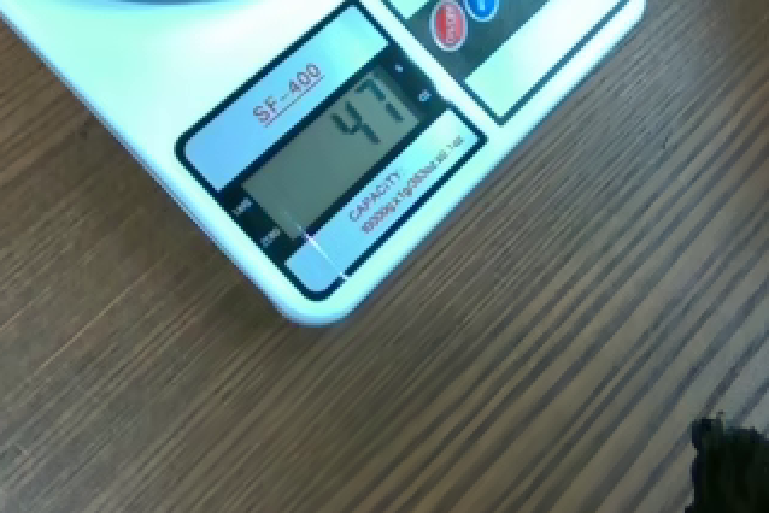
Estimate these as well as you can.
The true width of the display at pixel x=353, y=133 is 0.8 inches.
The object referred to as the display at pixel x=353, y=133 is roughly 2.0 inches long.
From the viewpoint of this photo, the display at pixel x=353, y=133 is 8.3 inches away.
The range from the camera to the white scale at pixel x=321, y=46 is 8.5 inches.
The Euclidean distance from the display at pixel x=353, y=133 to the white scale at pixel x=321, y=46 measures 1.0 inches.
